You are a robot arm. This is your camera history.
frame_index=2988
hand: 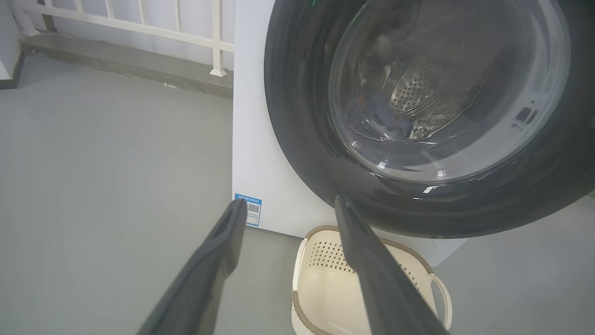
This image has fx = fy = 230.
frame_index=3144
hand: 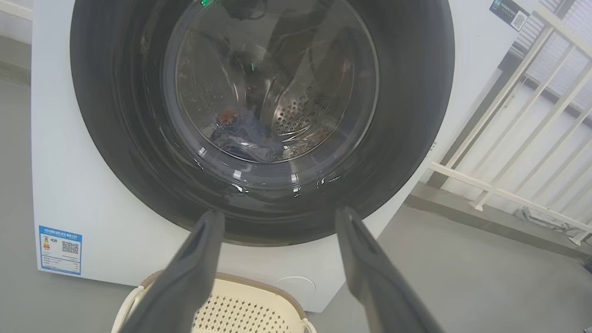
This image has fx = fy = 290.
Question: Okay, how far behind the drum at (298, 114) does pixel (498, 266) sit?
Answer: 888mm.

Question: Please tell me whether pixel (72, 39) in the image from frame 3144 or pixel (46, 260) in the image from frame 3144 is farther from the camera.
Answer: Pixel (46, 260) in the image from frame 3144.

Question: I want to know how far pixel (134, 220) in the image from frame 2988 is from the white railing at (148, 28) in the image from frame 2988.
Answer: 1049mm.

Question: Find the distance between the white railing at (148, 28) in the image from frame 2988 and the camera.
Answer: 1083mm.

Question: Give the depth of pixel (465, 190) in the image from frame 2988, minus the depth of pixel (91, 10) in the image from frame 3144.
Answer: 108mm.

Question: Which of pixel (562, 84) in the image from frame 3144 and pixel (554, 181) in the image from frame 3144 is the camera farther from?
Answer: Pixel (554, 181) in the image from frame 3144.

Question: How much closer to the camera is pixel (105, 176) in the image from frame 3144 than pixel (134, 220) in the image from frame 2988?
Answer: 162mm.

